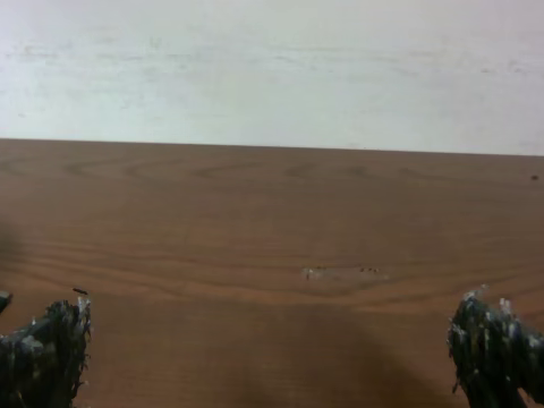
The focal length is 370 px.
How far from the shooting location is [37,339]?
7.7 cm

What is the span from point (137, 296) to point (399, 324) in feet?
0.749

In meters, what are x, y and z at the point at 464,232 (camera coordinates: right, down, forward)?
(0.217, 0.033, 0.422)

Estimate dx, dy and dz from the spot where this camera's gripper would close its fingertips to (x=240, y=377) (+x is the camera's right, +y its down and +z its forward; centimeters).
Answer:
(-1.9, 9.0, 16.8)

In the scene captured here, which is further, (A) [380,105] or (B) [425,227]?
(A) [380,105]

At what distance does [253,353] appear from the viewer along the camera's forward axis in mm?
281

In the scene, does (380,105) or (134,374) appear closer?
(134,374)

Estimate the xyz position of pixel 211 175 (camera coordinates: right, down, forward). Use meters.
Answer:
(-0.088, -0.042, 0.530)

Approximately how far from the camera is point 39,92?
588 millimetres

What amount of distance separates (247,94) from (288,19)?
12.3cm

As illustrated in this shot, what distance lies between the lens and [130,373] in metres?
0.263

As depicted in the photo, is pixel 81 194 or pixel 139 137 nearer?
pixel 81 194

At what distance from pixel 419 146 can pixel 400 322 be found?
0.378 meters

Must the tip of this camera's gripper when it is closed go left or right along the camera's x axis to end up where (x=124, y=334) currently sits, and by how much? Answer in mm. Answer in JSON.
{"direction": "left", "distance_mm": 116}

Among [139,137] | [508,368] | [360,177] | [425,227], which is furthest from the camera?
[139,137]

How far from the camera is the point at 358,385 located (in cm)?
26.1

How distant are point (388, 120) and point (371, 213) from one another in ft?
0.684

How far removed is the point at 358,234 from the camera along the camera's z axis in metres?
0.415

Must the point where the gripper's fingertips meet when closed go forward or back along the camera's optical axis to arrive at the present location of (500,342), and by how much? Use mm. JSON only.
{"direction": "back", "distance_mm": 19}

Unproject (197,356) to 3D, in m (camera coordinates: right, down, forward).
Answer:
(-0.057, 0.116, 0.277)

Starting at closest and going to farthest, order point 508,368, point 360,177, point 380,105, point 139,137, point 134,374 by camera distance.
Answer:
point 508,368 < point 134,374 < point 360,177 < point 380,105 < point 139,137

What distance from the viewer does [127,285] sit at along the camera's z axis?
33.8 cm

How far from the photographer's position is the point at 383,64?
1.795 feet

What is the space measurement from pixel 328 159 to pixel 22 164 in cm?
47.3

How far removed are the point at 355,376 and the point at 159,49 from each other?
1.681 feet

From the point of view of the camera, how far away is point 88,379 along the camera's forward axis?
25.8cm

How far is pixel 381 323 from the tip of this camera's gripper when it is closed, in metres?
0.243
